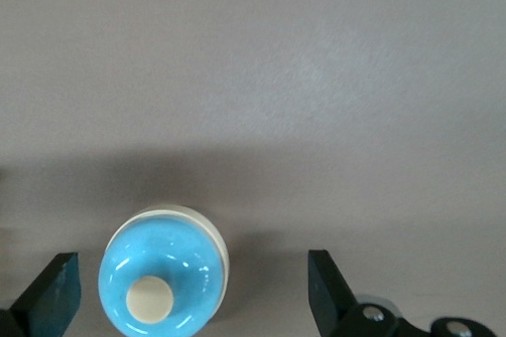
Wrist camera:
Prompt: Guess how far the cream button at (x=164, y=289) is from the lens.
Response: 164 millimetres

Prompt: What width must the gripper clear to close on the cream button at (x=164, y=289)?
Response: 20 millimetres

